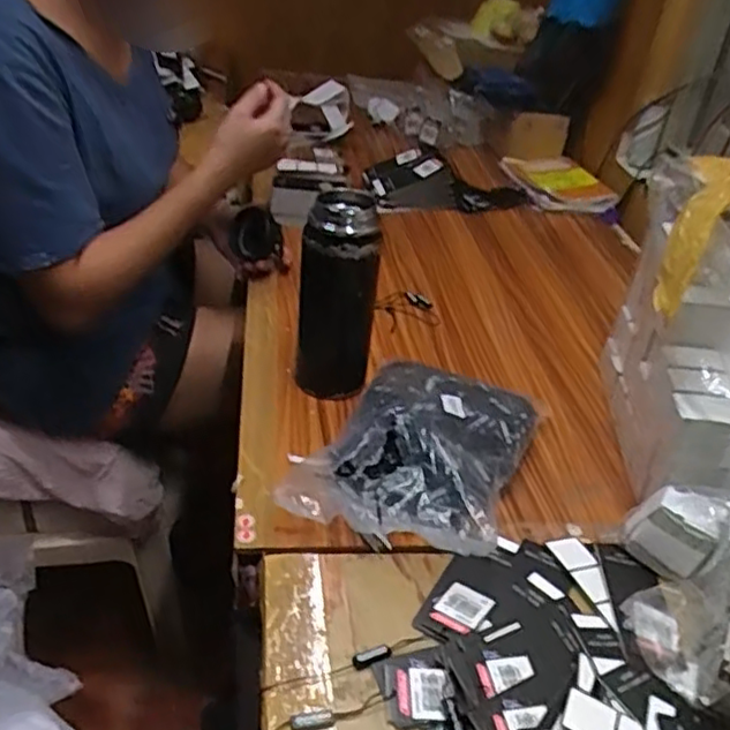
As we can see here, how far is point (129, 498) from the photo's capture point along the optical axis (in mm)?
1066

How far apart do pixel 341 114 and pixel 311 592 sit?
3.835 feet

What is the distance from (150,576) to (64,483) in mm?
258

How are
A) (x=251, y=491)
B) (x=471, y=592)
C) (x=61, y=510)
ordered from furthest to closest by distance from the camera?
(x=61, y=510)
(x=251, y=491)
(x=471, y=592)

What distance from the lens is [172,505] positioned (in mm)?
1213

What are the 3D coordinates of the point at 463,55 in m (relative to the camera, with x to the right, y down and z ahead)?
(0.205, -0.648, 1.564)

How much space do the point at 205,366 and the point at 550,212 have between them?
0.64 metres

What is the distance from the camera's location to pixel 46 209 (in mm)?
781

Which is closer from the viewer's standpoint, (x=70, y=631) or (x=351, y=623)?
(x=351, y=623)

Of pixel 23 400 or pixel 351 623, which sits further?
pixel 23 400

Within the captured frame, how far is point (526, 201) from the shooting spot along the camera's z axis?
1.27 metres

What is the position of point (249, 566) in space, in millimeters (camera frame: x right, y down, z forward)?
(-94, 165, 596)

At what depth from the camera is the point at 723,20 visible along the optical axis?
1141 millimetres

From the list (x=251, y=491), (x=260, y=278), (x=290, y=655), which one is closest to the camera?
(x=290, y=655)

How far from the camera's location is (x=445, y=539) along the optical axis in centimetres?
54.9

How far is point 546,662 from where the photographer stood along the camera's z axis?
0.51 metres

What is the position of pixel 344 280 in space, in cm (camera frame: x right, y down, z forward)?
(-2.0, -7.9, 69.8)

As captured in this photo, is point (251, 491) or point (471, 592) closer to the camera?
point (471, 592)

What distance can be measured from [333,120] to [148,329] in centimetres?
73.2

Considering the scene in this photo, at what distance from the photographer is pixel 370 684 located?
0.49 m

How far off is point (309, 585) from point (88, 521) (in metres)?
0.71

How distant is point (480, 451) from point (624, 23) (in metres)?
0.94

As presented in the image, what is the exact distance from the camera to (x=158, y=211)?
0.81 metres
